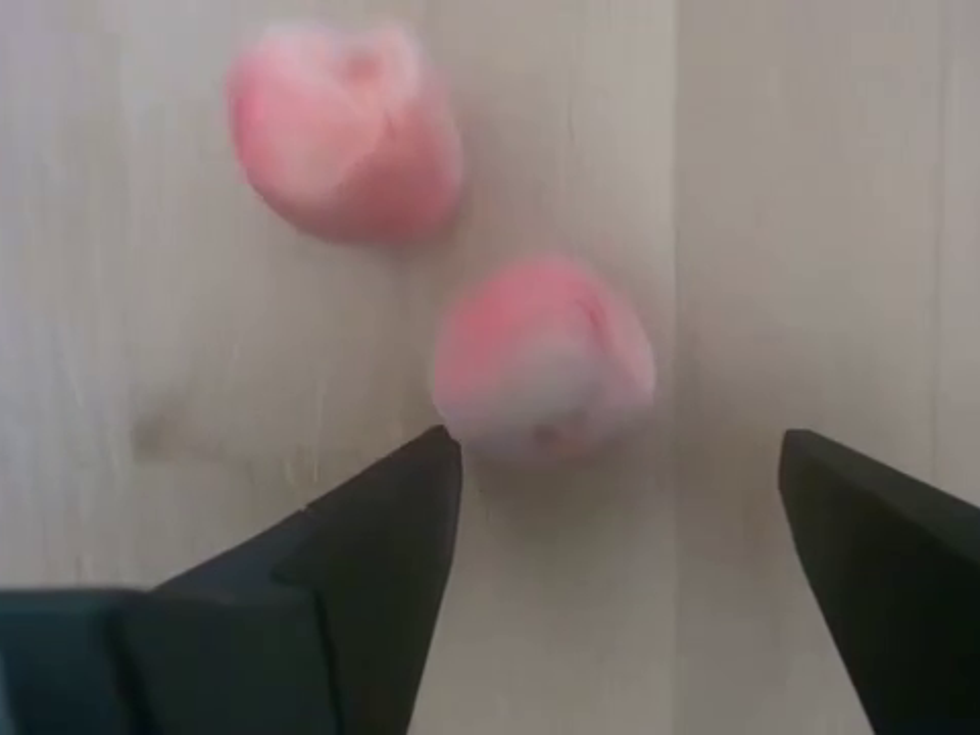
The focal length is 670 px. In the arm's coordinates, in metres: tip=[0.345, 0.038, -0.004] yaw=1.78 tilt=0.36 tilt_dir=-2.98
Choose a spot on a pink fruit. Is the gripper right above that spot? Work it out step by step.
Pink fruit: pixel (341, 115)
Spot straight below the gripper: (616, 471)
Error right in the picture ≈ -0.038 m
Error up in the picture ≈ 0.049 m
Picture right, in the arm's axes = (cos(yaw), sin(yaw)) = (cos(1.78), sin(1.78)) = (-0.208, 0.978)
Picture up, in the arm's axes = (-sin(yaw), cos(yaw)) = (-0.978, -0.208)
Move = error right × picture right + error up × picture up = -0.038 × (-0.208, 0.978) + 0.049 × (-0.978, -0.208) = (-0.040, -0.047) m
New position = tip + move = (0.345, 0.038) + (-0.040, -0.047) = (0.305, -0.009) m
Length of the move = √((-0.040)² + (-0.047)²) = 0.062 m
Lined up (within 0.02 m)? 0.062 ≥ 0.02, so no
